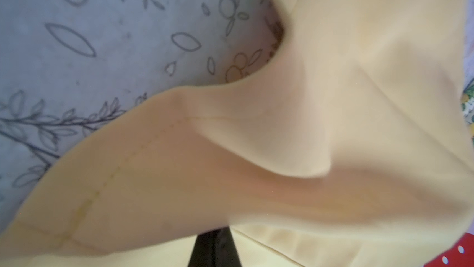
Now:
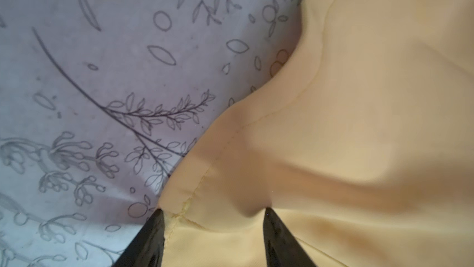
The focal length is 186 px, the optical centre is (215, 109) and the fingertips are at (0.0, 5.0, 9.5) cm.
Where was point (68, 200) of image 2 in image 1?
out of view
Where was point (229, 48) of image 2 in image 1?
[175, 43]
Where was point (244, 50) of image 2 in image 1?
[195, 48]
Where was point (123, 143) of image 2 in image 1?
[9, 161]
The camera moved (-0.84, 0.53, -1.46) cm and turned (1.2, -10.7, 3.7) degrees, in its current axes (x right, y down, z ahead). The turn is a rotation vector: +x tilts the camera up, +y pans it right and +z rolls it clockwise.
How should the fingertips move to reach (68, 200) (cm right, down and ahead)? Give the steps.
In image 1: out of view, so can't triangulate
Estimated depth ≈ 7.5 cm
Right of the camera ≈ -6.0 cm
Down from the camera ≈ 3.5 cm
Offset = (right, down, depth) − fingertips = (-6.0, 3.5, 7.5) − (0.0, 5.0, 9.5) = (-6.0, -1.5, -2.0) cm
Is that point where the fingertips would close? no
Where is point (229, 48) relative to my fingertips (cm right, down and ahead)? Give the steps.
In image 1: (175, 43)
Lens distortion: small
Without the rotation = (175, 43) rotated by (-1.2, 10.7, -3.7) degrees = (207, 50)
Shift in x = 207 − 229 = -22 px
Pixels from centre = 207 − 215 = -8 px
Depth = (focal length × move right − pixels from centre × move ahead) / shift = (186 × (-0.84) − (-8) × (-1.46)) / (-22) = (-156.24 − 11.68) / (-22) = -167.92 / (-22) = 7.6 cm
Right of the camera = (x − centre x) × depth / focal length = (229 − 215) × 7.6 / 186 = 0.6 cm
Down from the camera = (y − centre y) × depth / focal length = (48 − 109) × 7.6 / 186 = -2.5 cm
Offset = (right, down, depth) − fingertips = (0.6, -2.5, 7.6) − (0.0, 5.0, 9.5) = (0.6, -7.5, -1.9) cm
Is that point where the fingertips would close? no
